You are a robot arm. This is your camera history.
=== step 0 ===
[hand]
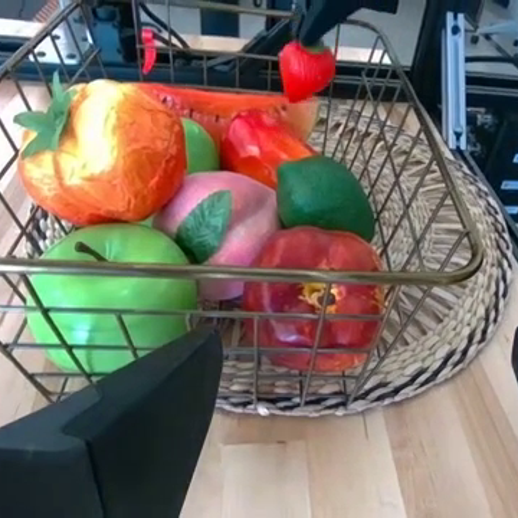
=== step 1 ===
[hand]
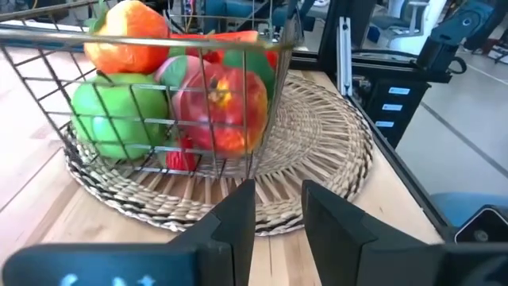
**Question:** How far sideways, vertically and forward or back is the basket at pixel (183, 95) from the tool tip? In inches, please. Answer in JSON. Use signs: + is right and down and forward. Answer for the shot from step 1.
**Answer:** {"right_in": -2.7, "down_in": -0.9, "forward_in": 4.2}

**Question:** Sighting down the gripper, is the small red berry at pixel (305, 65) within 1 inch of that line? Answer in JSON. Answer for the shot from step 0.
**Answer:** {"result": false}

